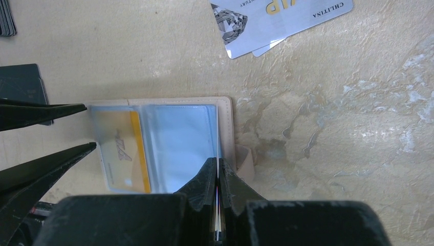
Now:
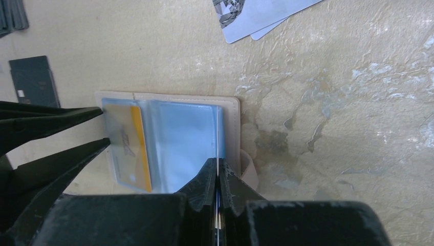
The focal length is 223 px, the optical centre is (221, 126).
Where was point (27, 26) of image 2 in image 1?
[15, 33]
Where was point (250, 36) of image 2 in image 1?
[252, 52]
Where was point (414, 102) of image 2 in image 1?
[395, 114]
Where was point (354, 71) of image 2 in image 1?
[345, 87]
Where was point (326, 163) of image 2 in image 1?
[321, 168]
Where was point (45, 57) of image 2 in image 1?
[35, 65]
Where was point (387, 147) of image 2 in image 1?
[372, 153]
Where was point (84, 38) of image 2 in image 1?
[81, 47]
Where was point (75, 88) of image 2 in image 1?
[69, 97]
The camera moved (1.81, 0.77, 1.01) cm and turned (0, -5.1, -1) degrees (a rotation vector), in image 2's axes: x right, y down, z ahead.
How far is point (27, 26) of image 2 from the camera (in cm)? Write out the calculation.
Match in image 1: (15, 33)
Lens distortion: small
Corrected for the turn = (15, 33) rotated by (0, 5.1, 1) degrees = (51, 37)
Disparity in x = 51 - 27 = 24 px
Pixels from centre = 51 - 221 = -170 px
Depth = (focal length × move right - pixels from centre × move ahead) / disparity = (223 × 1.81 - (-170) × 1.01) / 24 = (403.63 - (-171.7)) / 24 = 575.33 / 24 = 24.0 cm
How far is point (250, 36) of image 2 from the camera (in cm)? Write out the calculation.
Match in image 1: (252, 52)
Lens distortion: small
Corrected for the turn = (252, 52) rotated by (0, 5.1, 1) degrees = (274, 51)
Disparity in x = 274 - 250 = 24 px
Pixels from centre = 274 - 221 = 53 px
Depth = (focal length × move right - pixels from centre × move ahead) / disparity = (223 × 1.81 - 53 × 1.01) / 24 = (403.63 - 53.53) / 24 = 350.1 / 24 = 14.6 cm
